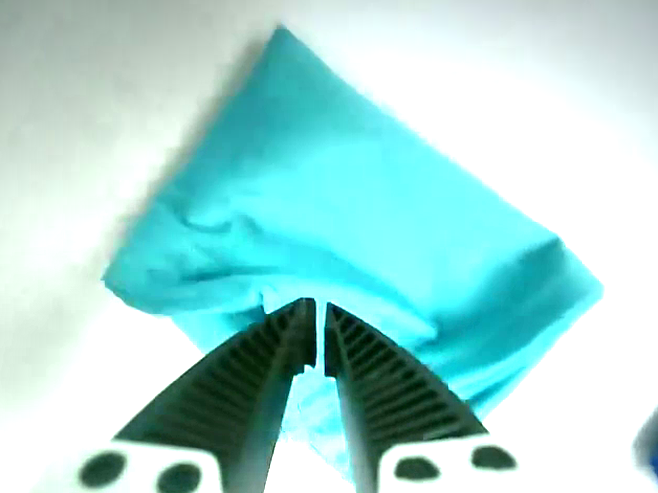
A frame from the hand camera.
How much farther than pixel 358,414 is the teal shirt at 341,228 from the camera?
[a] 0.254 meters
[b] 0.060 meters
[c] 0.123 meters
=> [c]
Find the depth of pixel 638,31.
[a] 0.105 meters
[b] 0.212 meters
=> [b]
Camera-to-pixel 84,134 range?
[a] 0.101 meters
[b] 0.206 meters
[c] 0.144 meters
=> [b]
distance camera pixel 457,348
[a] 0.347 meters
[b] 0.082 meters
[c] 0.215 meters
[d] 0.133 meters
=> [c]
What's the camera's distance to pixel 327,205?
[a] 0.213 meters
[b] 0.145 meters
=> [a]
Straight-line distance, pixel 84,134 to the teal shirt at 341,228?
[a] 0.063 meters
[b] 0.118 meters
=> [b]
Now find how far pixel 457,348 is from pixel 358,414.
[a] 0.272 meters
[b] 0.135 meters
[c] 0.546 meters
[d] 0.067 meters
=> [b]
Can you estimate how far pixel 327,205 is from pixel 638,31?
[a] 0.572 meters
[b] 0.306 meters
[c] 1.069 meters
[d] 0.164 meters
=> [d]
